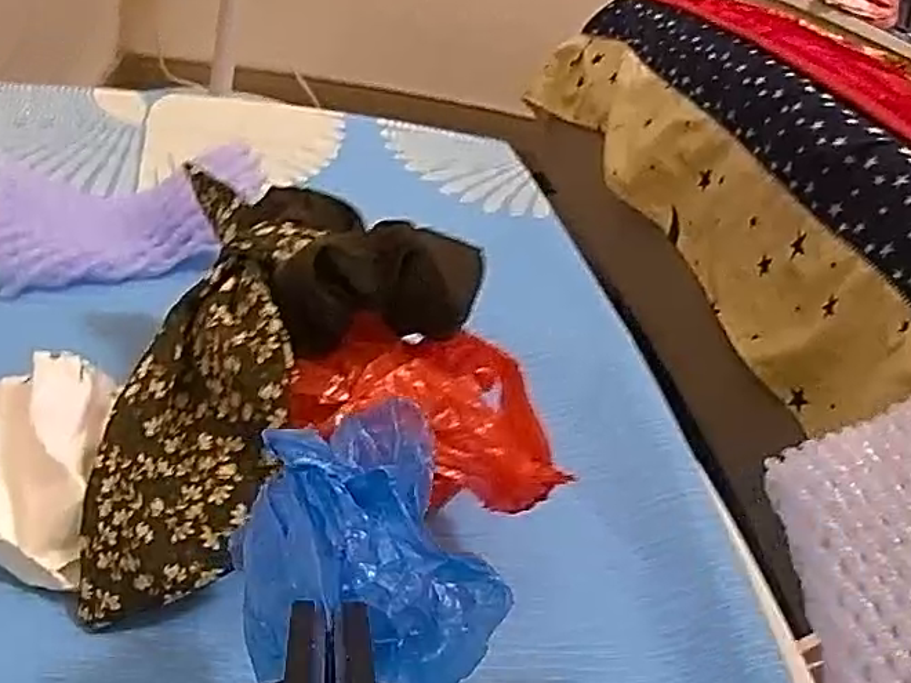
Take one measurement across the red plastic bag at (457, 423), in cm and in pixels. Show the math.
Physical span ≈ 7.7 cm
Endpoints: (337, 350), (558, 485)
Apparent span = √((558 − 337)² + (485 − 350)²) = 259 px
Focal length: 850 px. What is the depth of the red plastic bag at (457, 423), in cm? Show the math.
Distance = focal length × physical span / apparent span = 850 × 7.7 / 259 = 25.3 cm
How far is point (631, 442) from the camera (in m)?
0.328
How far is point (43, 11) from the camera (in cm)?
91.0
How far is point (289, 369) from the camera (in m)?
0.236
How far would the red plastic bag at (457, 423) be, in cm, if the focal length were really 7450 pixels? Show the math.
Distance = focal length × physical span / apparent span = 7450 × 7.7 / 259 = 221.5 cm
